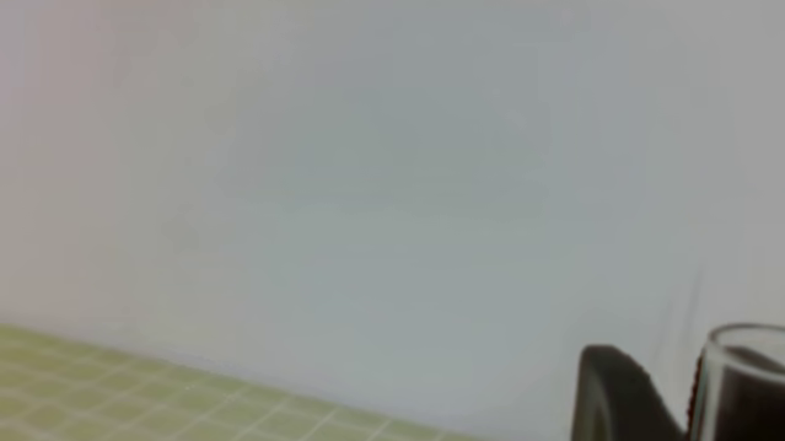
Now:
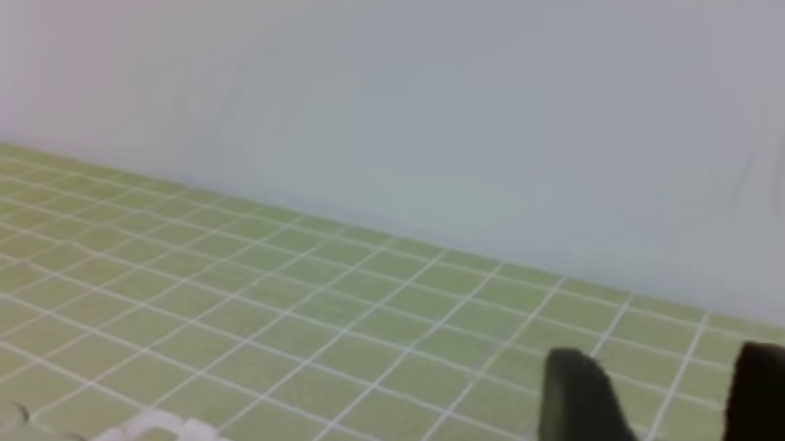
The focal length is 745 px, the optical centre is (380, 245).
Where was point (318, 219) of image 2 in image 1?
[264, 389]
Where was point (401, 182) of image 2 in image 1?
[343, 354]
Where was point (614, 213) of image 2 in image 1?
[543, 386]
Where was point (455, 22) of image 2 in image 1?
[388, 212]
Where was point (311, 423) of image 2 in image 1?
out of view
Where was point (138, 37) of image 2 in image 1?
[89, 215]
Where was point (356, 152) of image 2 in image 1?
[300, 325]
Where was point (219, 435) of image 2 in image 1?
out of view
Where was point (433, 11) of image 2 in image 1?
[368, 202]
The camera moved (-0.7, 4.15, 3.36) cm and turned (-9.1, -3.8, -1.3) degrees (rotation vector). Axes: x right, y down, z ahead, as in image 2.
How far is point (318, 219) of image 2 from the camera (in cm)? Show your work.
In image 1: (264, 389)
Lens distortion: small
With the camera's turn undone = (264, 389) rotated by (9.1, 3.8, 1.3) degrees = (314, 266)
Parallax in y = 266 − 219 = 47 px
Pixels from centre = 266 − 245 = 21 px
Depth = (focal length × move down − pixels from centre × move ahead) ÷ parallax = (745 × 4.15 − 21 × 3.36) ÷ 47 = (3091.75 − 70.56) ÷ 47 = 3021.19 ÷ 47 = 64.3 cm
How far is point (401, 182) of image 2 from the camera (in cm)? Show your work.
In image 1: (343, 354)
Lens distortion: small
With the camera's turn undone = (343, 354) rotated by (9.1, 3.8, 1.3) degrees = (392, 235)
Parallax in y = 235 − 182 = 53 px
Pixels from centre = 235 − 245 = -10 px
Depth = (focal length × move down − pixels from centre × move ahead) ÷ parallax = (745 × 4.15 − (-10) × 3.36) ÷ 53 = (3091.75 − (-33.6)) ÷ 53 = 3125.35 ÷ 53 = 59.0 cm
